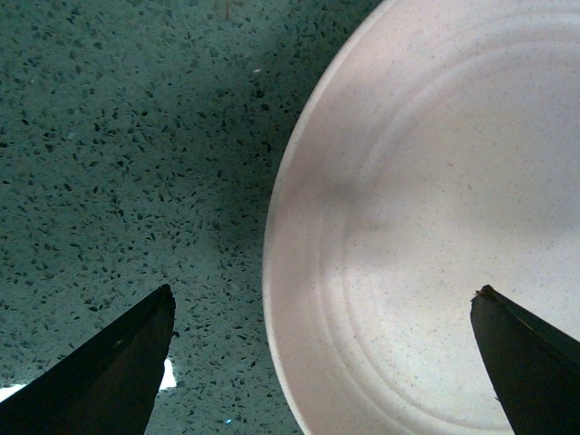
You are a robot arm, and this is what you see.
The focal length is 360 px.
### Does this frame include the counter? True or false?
true

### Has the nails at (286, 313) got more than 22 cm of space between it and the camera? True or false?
not in this picture

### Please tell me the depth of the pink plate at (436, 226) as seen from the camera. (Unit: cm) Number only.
13.6

